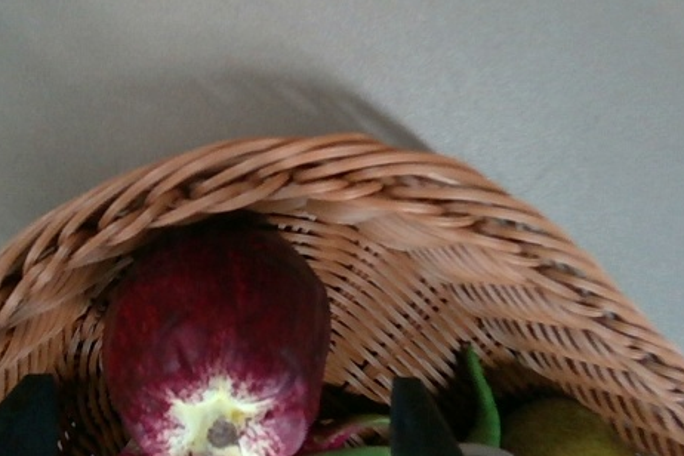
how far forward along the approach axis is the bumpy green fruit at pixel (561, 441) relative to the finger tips 4.5 centimeters
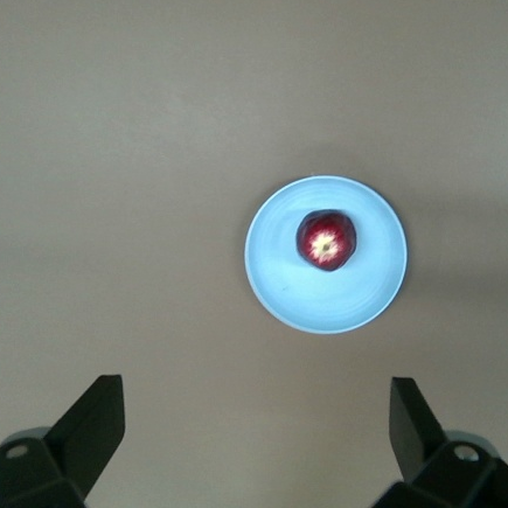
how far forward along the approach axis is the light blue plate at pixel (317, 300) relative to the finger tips 42.5 centimeters
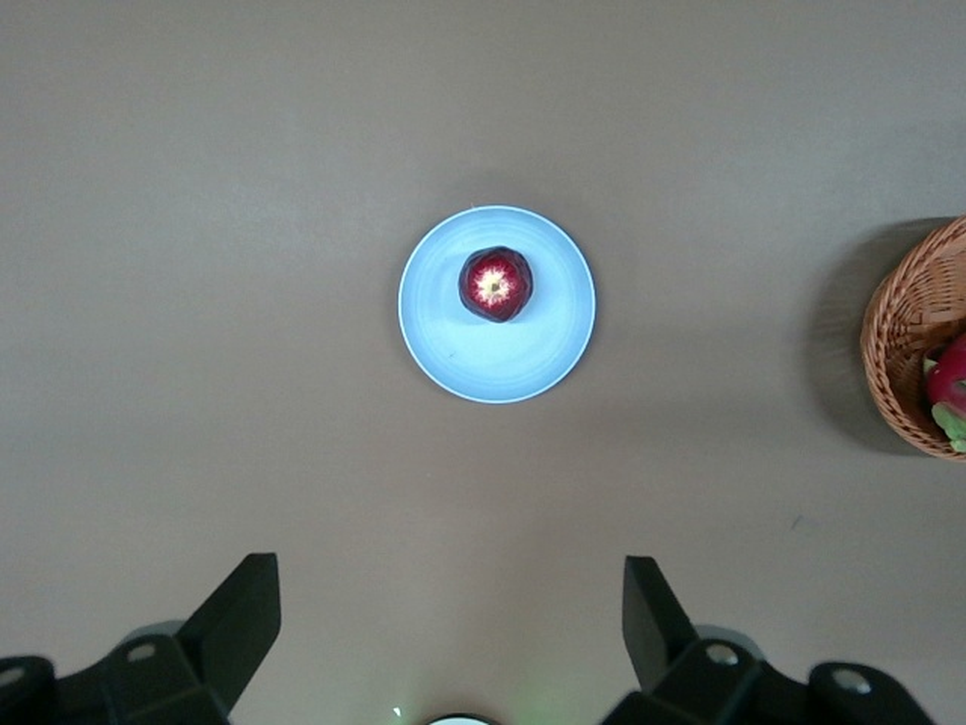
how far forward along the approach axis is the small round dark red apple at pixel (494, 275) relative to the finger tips 37.5 centimeters
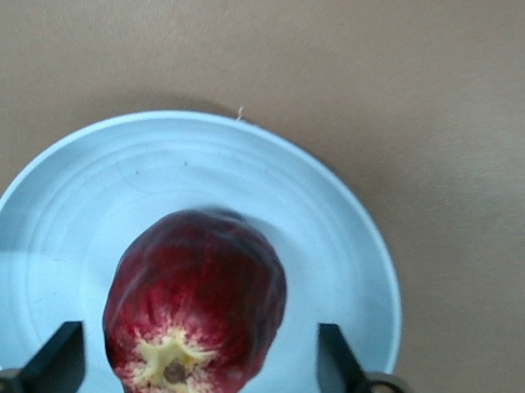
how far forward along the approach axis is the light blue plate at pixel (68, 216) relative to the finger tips 4.7 centimeters
